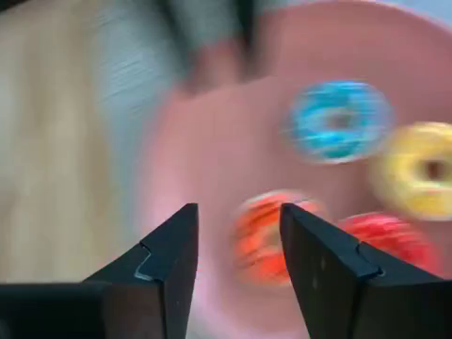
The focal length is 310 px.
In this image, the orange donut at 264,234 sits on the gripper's right.
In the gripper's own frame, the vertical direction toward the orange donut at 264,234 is down.
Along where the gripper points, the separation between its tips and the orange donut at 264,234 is 0.041 metres.
